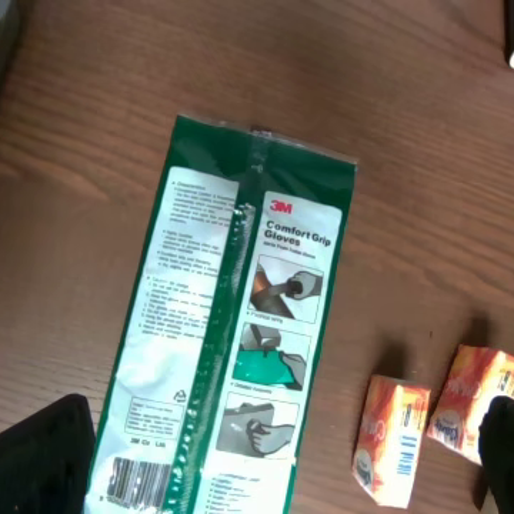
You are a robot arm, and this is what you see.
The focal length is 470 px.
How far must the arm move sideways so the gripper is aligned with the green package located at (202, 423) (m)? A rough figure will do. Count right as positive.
-0.05

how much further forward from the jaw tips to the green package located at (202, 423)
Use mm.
157

